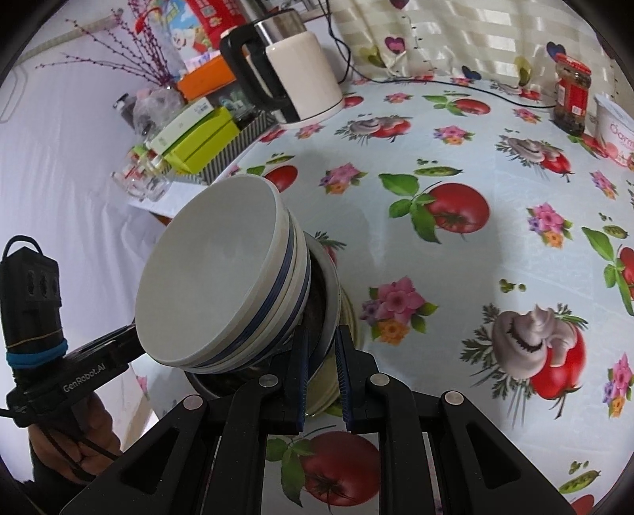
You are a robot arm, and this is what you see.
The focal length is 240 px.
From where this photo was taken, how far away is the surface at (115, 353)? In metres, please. I'd say 0.097 metres.
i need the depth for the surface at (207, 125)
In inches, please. Around 15.7 inches.
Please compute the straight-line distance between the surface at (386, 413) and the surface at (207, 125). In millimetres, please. ~537 millimetres
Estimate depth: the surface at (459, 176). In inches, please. Somewhere near 8.6 inches.
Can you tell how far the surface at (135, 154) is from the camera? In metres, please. Around 0.699 metres.
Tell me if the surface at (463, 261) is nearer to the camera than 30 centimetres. yes
